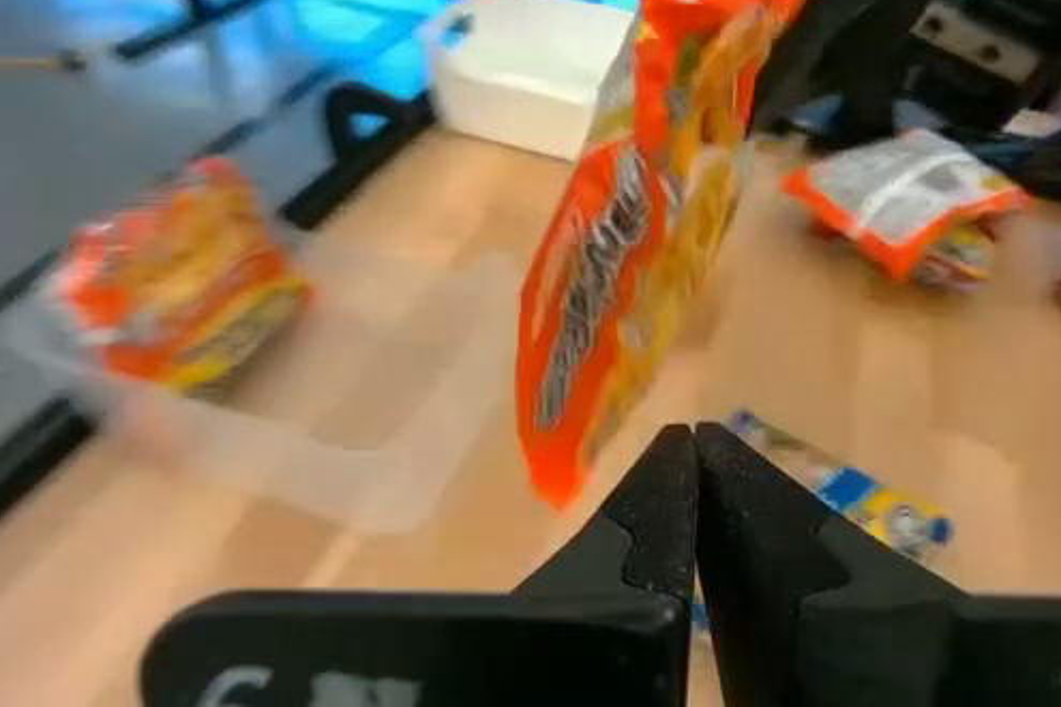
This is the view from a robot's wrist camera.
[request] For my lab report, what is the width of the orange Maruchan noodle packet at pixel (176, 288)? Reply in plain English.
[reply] Side to side, the width of the orange Maruchan noodle packet at pixel (176, 288) is about 10.4 cm.
